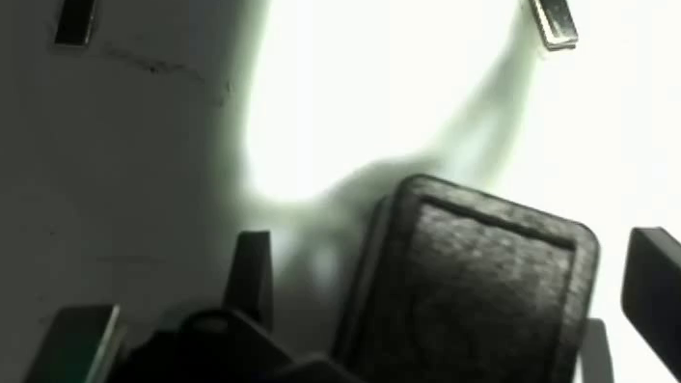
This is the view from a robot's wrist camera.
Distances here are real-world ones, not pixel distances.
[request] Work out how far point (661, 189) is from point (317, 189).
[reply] 9.4 centimetres
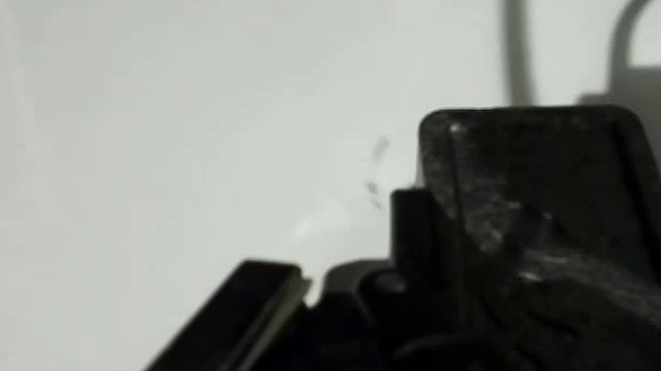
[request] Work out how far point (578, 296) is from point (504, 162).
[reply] 3.3 centimetres
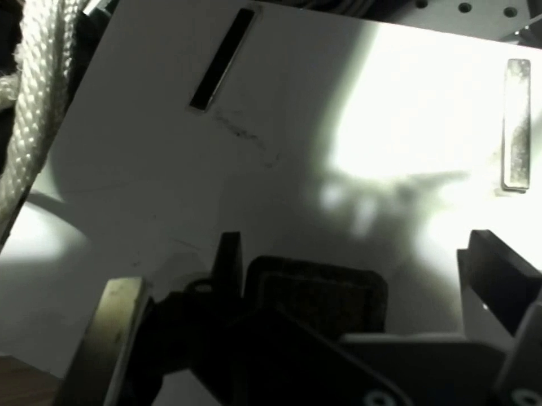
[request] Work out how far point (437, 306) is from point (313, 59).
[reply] 12.5 centimetres
